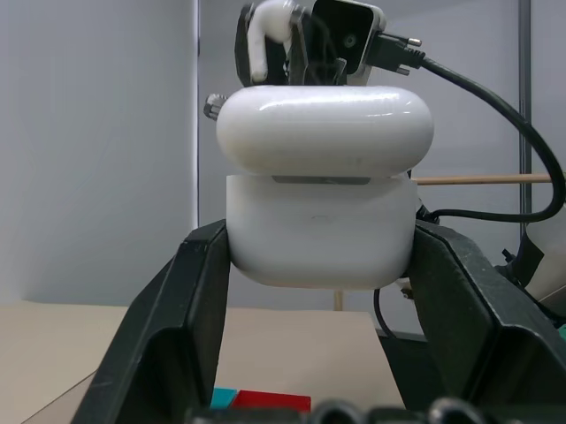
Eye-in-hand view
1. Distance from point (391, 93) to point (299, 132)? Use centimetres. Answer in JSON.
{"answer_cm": 2.2}
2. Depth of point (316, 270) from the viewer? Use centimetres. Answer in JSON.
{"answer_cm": 8.9}
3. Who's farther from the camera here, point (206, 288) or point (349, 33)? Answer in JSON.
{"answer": "point (349, 33)"}
